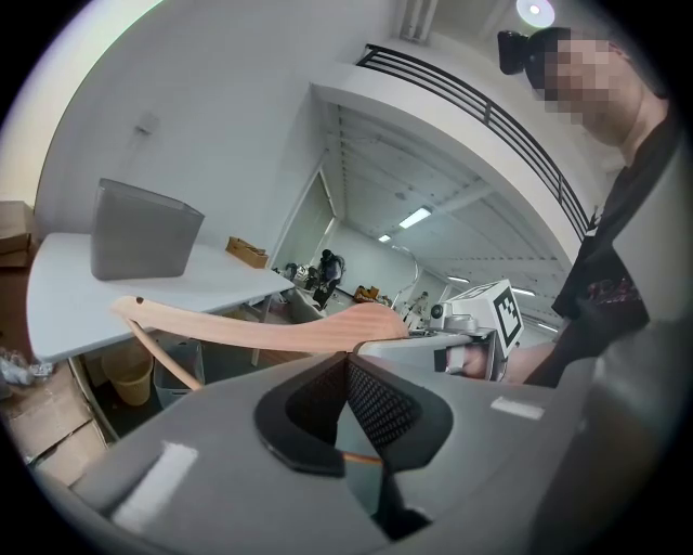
The z-distance from the camera to the surface at column 436, row 196 is 2.32 m.
The surface at column 474, row 163 appears at a camera distance of 1.07 m.
Looking through the camera, the surface at column 275, row 227 is about 2.02 m away.
The surface at column 300, row 318 lies at roughly 2.76 m from the camera.
